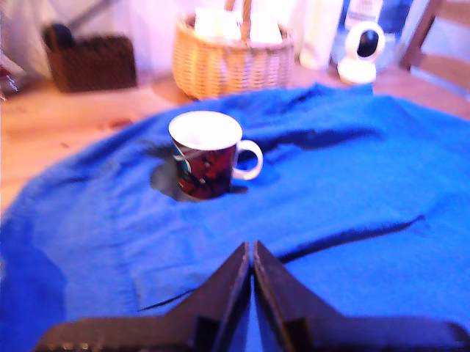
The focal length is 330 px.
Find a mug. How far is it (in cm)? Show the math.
Position in the image: (208, 143)
Endpoints: (174, 159), (256, 144)
Size in pixels = sqrt((256 - 174)^2 + (159 - 144)^2) = 83 px
Actual size ≈ 9.5 cm
Distance from the camera = focal length * actual size / size in pixels = 330 * 9.5 / 83 = 37.8 cm
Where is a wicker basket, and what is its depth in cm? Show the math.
Position in the image: (100, 64)
Endpoints: (88, 39), (93, 90)
Size in pixels = sqrt((93 - 88)^2 + (90 - 39)^2) = 51 px
Actual size ≈ 9.0 cm
Distance from the camera = focal length * actual size / size in pixels = 330 * 9.0 / 51 = 58.2 cm
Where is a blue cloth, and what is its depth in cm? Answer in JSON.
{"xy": [358, 198], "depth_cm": 41.8}
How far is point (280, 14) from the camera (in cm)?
76.3
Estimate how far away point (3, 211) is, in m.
0.361
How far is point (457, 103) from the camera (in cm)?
70.2
